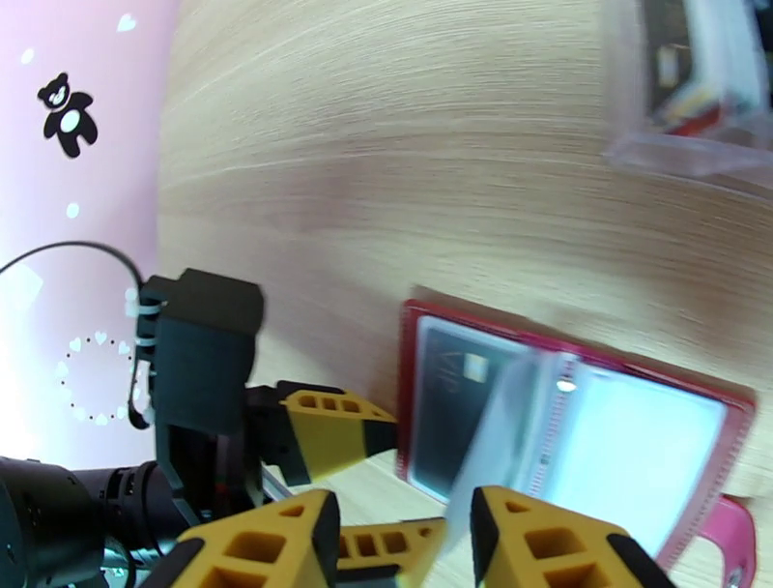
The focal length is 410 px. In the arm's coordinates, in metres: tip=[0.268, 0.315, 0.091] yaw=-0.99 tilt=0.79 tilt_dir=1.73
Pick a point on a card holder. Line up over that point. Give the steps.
Card holder: pixel (584, 370)
Going straight down, the gripper lands at: (540, 405)
Gap right in the picture ≈ 0.015 m
Gap up in the picture ≈ 0.017 m
Picture right, in the arm's axes = (cos(yaw), sin(yaw)) = (cos(-0.99), sin(-0.99)) = (0.549, -0.836)
Picture up, in the arm's axes = (-sin(yaw), cos(yaw)) = (0.836, 0.549)
Move = gap right * picture right + gap up * picture up = 0.015 * (0.549, -0.836) + 0.017 * (0.836, 0.549) = (0.022, -0.003) m
Goal = tip + move = (0.268, 0.315) + (0.022, -0.003) = (0.290, 0.312) m
Length of the move = sqrt(0.022^2 + (-0.003)^2) = 0.022 m
Lined up before the move (within 0.02 m)? 0.022 >= 0.02, so no
